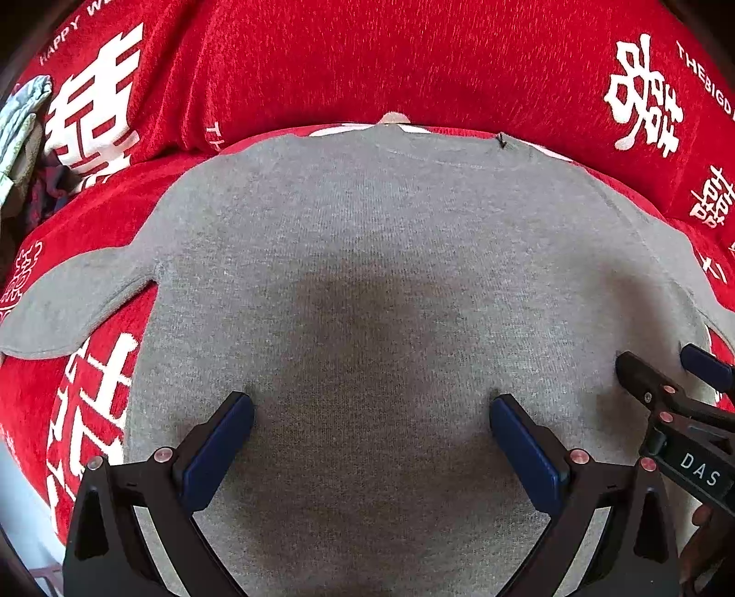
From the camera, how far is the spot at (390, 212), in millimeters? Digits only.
167

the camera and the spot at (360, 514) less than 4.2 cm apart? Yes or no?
No.

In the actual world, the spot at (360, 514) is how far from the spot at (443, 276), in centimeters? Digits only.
12

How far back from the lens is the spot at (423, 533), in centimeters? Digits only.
8

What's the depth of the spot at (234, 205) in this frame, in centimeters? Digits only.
17

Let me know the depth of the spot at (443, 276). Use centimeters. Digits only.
14

